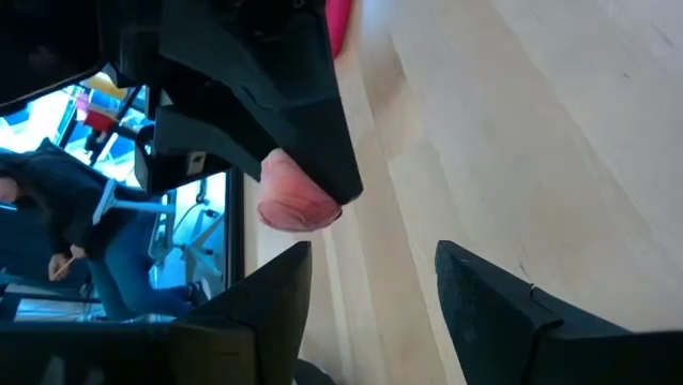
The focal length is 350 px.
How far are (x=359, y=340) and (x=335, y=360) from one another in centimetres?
3.2

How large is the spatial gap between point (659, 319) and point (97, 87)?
7.731ft

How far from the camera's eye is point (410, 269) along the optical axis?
0.28m

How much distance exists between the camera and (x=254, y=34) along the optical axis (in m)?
0.12

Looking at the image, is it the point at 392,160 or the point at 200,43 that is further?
the point at 392,160

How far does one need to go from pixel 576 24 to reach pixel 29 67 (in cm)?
30.4

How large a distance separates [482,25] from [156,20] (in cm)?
26.7

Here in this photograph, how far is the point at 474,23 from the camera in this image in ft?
0.99

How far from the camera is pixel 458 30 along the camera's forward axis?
0.31 m

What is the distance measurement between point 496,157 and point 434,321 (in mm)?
127

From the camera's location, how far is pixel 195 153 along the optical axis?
0.574 feet

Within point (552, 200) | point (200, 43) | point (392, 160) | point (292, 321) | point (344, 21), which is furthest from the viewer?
point (344, 21)

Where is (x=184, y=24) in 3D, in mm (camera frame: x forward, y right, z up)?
(113, -51, 55)

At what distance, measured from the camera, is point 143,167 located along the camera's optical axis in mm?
166

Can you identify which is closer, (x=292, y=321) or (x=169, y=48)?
(x=292, y=321)

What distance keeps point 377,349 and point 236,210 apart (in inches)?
11.74

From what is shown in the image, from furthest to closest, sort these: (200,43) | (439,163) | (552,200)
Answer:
(439,163), (552,200), (200,43)

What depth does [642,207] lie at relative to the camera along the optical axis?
184 millimetres

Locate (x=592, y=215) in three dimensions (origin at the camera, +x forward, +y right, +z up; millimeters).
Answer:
(199, 147, -13)

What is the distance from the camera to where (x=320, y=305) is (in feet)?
1.09

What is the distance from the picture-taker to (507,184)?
0.24m

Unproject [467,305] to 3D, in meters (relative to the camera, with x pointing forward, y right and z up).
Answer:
(0.083, 0.031, -0.027)

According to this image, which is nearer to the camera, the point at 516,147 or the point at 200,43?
the point at 200,43
